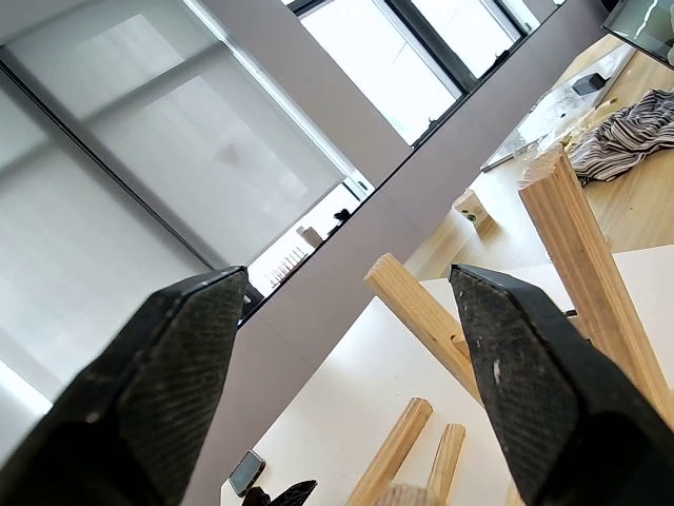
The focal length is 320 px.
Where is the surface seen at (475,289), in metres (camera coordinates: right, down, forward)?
(0.035, 0.007, 0.085)

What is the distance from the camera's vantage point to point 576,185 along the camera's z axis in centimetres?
15.9

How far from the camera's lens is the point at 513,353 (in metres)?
0.068

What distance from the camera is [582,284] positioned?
174mm

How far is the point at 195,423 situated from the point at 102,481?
2.0 cm

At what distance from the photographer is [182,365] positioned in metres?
0.066

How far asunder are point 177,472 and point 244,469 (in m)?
0.835

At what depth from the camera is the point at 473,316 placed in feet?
0.291

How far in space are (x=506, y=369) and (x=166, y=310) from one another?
0.242ft

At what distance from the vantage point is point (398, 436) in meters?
0.407

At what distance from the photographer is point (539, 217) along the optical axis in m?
0.162

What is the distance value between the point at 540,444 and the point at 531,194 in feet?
0.428

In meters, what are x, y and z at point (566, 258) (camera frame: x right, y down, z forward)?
(0.117, -0.002, 0.170)

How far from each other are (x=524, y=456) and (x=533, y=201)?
12.9 centimetres

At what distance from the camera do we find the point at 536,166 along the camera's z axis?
0.165 m

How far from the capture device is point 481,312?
0.270 ft

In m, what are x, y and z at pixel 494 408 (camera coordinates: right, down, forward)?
(0.036, 0.035, 0.078)
